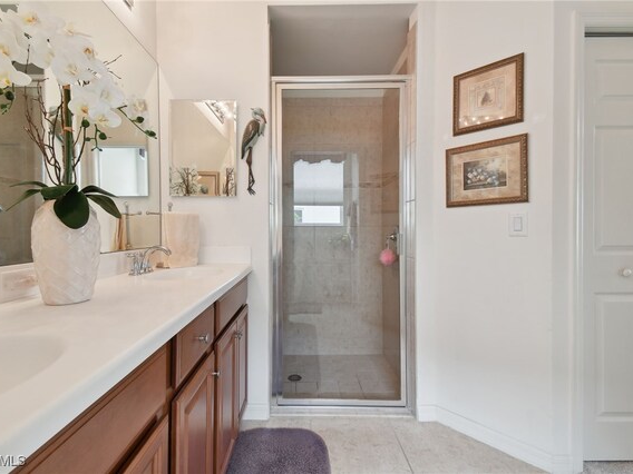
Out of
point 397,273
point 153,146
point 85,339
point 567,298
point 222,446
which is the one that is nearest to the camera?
point 85,339

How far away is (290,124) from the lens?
2.09 metres

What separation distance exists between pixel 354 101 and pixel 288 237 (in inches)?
44.3

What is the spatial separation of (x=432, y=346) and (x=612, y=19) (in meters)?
1.91

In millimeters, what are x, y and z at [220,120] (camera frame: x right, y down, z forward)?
(-609, -731, 1816)

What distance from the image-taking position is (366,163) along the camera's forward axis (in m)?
2.34

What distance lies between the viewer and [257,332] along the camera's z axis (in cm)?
183

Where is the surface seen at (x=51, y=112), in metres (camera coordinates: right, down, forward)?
(-0.93, -0.44, 0.99)

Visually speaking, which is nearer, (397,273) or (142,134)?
(142,134)

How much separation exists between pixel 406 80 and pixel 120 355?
2.14 metres

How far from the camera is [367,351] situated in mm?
2385

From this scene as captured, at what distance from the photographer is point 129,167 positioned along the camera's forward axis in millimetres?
1520

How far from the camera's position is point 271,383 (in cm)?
188

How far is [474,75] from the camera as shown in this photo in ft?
5.55

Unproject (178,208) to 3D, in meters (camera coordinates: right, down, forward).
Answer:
(-0.88, -0.18, 1.83)

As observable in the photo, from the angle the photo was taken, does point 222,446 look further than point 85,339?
Yes

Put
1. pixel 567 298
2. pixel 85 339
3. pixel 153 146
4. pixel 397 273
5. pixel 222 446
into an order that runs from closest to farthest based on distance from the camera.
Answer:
pixel 85 339 → pixel 222 446 → pixel 567 298 → pixel 153 146 → pixel 397 273

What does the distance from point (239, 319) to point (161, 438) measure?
82cm

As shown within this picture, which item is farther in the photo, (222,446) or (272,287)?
(272,287)

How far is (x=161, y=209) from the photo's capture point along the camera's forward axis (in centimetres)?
181

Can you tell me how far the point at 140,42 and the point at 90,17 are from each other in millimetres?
396

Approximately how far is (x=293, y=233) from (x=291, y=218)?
0.11 m

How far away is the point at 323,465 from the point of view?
1447mm
